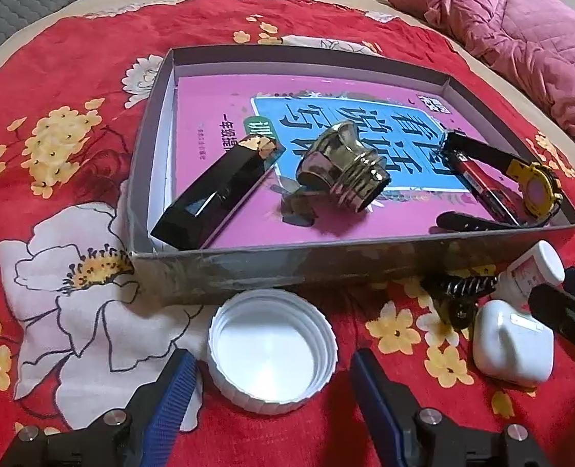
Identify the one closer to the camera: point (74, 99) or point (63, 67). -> Point (74, 99)
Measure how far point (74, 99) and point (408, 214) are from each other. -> 27.7 cm
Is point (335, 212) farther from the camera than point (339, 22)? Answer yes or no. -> No
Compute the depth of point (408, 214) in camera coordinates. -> 17.4 cm
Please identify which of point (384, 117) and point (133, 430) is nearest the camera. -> Point (133, 430)
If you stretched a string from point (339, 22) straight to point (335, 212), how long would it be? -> 47.0 cm
